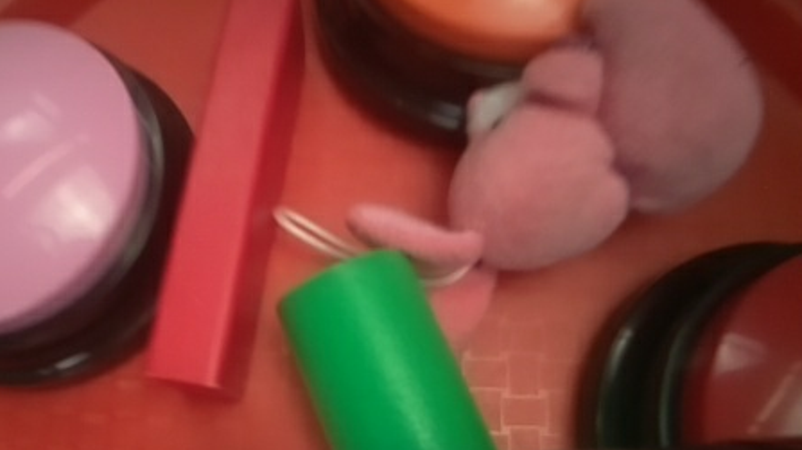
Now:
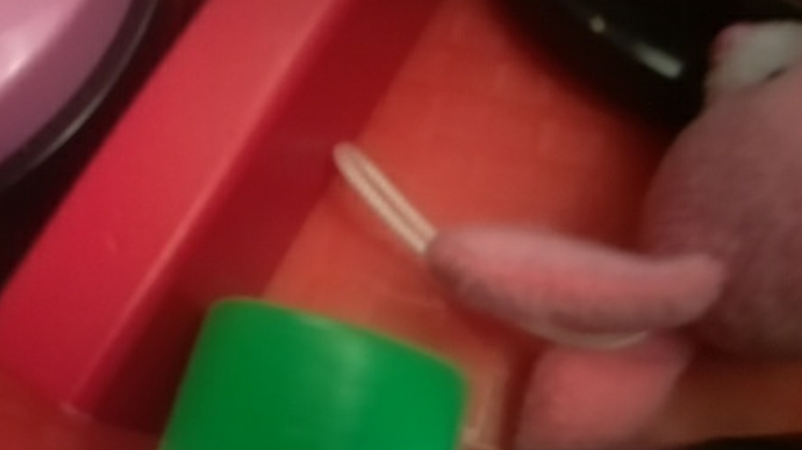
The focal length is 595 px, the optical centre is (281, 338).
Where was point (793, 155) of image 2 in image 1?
[500, 173]
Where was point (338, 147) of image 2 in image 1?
[274, 210]
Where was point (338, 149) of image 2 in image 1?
[274, 211]
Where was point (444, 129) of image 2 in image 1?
[333, 182]
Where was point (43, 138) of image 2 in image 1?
[124, 254]
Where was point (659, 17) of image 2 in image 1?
[436, 94]
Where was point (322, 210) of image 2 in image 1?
[276, 252]
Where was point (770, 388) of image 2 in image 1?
[553, 283]
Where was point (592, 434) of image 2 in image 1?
[452, 334]
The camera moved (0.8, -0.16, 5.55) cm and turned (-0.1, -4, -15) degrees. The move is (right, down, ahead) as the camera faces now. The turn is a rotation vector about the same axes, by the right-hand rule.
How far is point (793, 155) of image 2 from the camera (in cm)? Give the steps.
In image 1: (500, 173)
Lens distortion: too large to triangulate
Depth by eye ≈ 4.9 cm
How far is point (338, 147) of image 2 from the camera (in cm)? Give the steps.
In image 1: (274, 210)
Lens distortion: small
Without the rotation = (274, 210) rotated by (0.1, 4, 15) degrees = (349, 216)
Shift in y = 216 - 147 = 69 px
Pixels from centre = 216 - 338 = -122 px
Depth = (focal length · move down - pixels from centre · move ahead) / shift = (595 · (-0.16) - (-122) · 5.55) / 69 = (-95.2 - (-677.1)) / 69 = 581.9 / 69 = 8.4 cm
